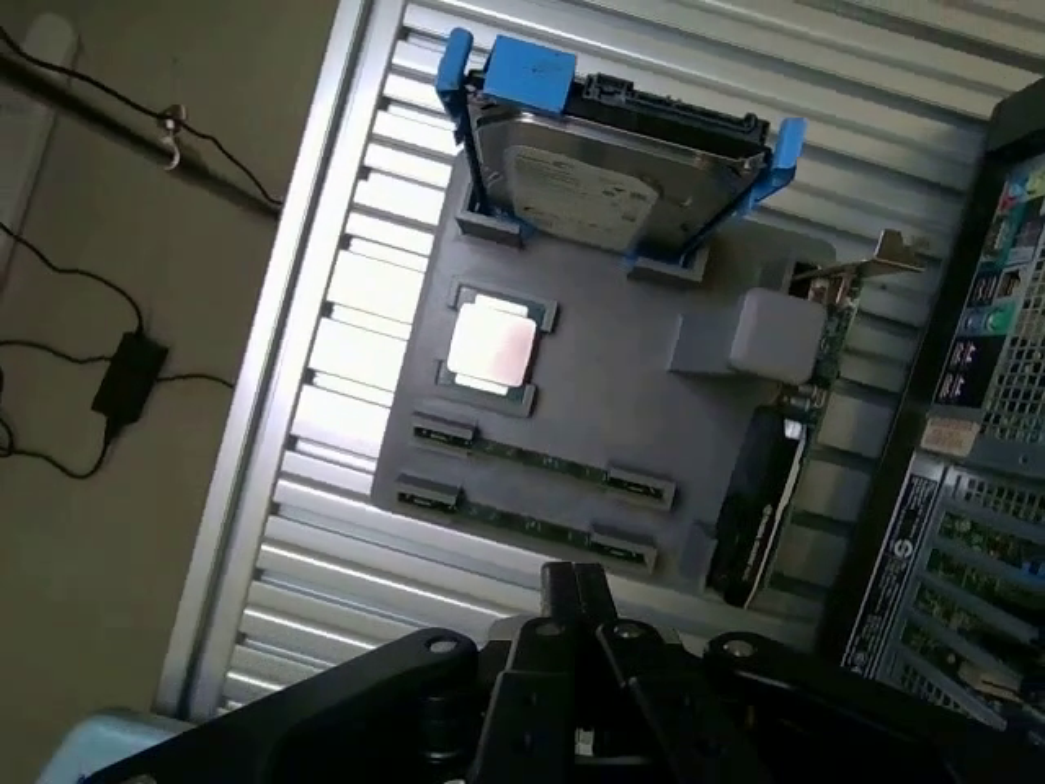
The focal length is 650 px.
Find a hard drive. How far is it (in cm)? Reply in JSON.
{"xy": [596, 162], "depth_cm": 22.6}
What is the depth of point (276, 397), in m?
0.366
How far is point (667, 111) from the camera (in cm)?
20.2
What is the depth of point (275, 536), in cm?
36.9
